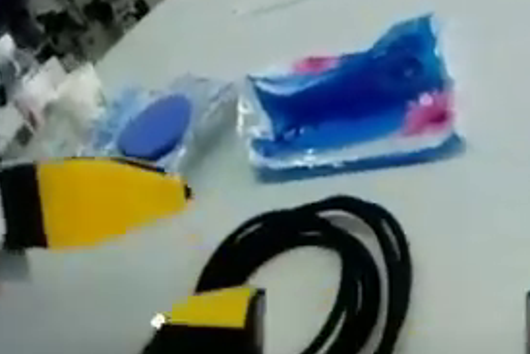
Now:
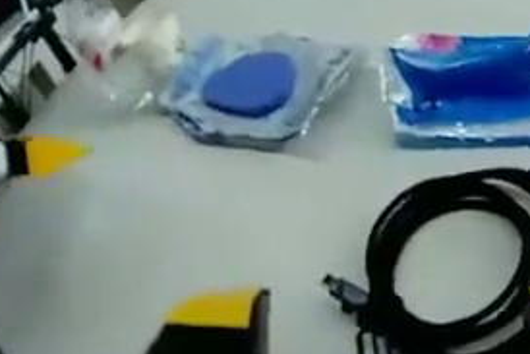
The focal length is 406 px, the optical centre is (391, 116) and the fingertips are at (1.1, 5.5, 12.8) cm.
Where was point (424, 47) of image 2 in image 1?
[297, 72]
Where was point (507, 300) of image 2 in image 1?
[322, 348]
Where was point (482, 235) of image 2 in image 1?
[310, 274]
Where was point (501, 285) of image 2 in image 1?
[313, 333]
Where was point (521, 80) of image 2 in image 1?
[382, 92]
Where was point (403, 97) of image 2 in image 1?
[262, 128]
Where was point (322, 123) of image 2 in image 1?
[200, 163]
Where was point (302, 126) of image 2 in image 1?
[171, 168]
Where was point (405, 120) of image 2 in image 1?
[262, 153]
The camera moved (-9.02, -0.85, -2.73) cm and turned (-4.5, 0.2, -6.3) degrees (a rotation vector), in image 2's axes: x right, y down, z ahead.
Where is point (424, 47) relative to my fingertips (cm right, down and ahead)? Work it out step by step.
Same point in image 1: (297, 72)
Lens distortion: small
Without the rotation = (297, 72) rotated by (4.5, -0.2, 6.3) degrees = (302, 29)
Parallax in x = 302 - 424 = -122 px
Pixels from centre = 302 - 391 = -89 px
Depth = (focal length * move right - pixels from centre * move ahead) / parallax = (406 * (-9.02) - (-89) * (-2.73)) / (-122) = (-3662.12 - 242.97) / (-122) = -3905.09 / (-122) = 32.0 cm
Right of the camera = (x - centre x) * depth / focal length = (424 - 391) * 32.0 / 406 = 2.6 cm
Down from the camera = (y - centre y) * depth / focal length = (47 - 116) * 32.0 / 406 = -5.4 cm
From the fingertips = (right, down, depth) - fingertips = (2.6, -5.4, 32.0) - (1.1, 5.5, 12.8) = (1.5, -10.9, 19.2) cm
Between the fingers? no
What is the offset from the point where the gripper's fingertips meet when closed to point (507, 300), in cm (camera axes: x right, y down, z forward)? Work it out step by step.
Same point in image 1: (322, 348)
Lens distortion: too large to triangulate
Depth by eye: about 16.6 cm
Right of the camera: about 5.3 cm
Down from the camera: about 8.4 cm
From the fingertips = (right, down, depth) - fingertips = (5.3, 8.4, 16.6) - (1.1, 5.5, 12.8) = (4.2, 2.9, 3.8) cm
Between the fingers? no
